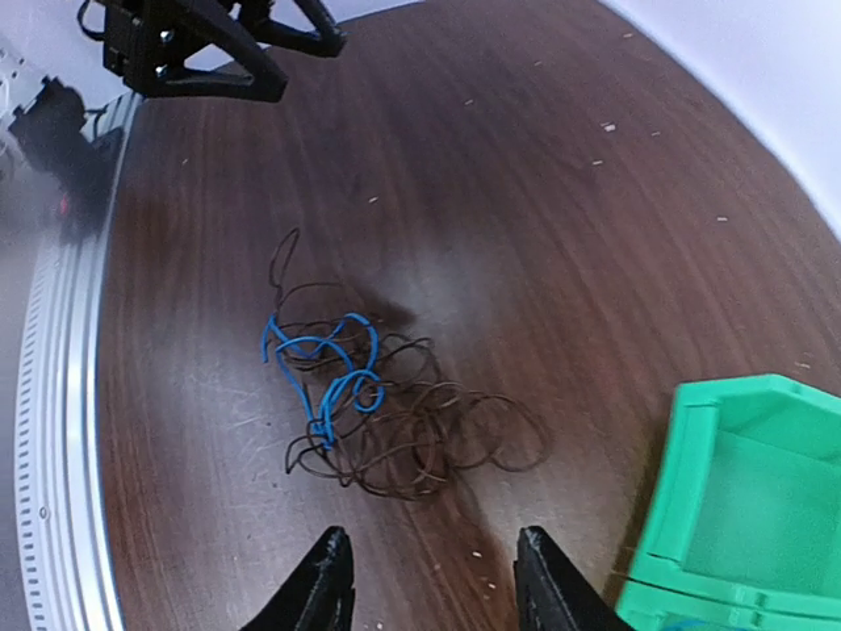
In the end effector's own frame, reaching the green plastic bin @ column 743, row 526 takes a move of 20.4 centimetres to the right, 12.7 centimetres down and 8.1 centimetres forward.
